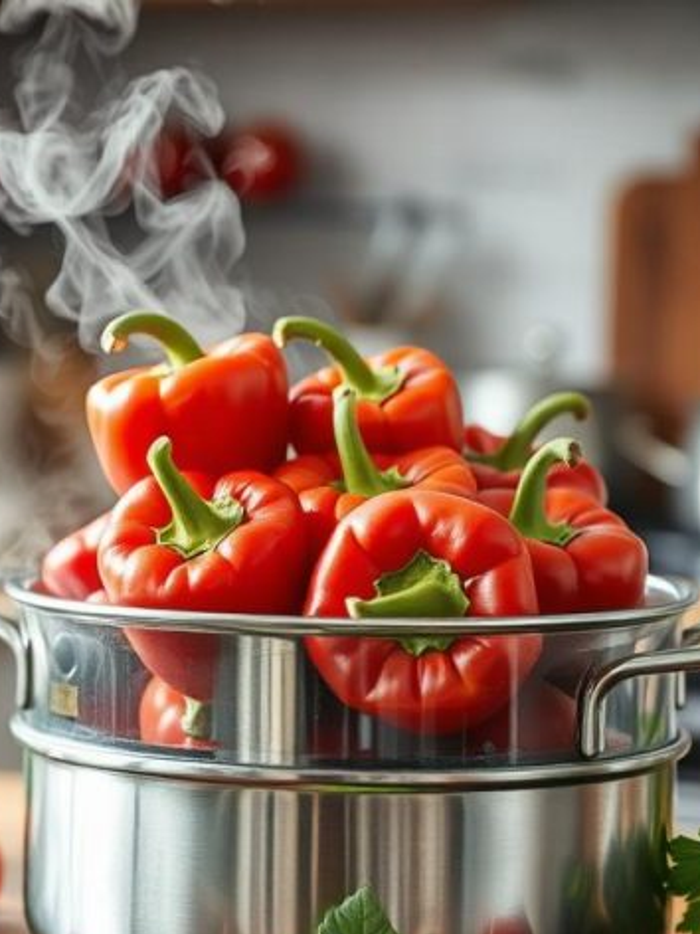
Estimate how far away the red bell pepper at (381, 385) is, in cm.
132.0
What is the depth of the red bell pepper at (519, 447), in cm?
133.5
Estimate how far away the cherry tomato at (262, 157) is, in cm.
372.1
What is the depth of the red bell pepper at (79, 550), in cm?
130.5
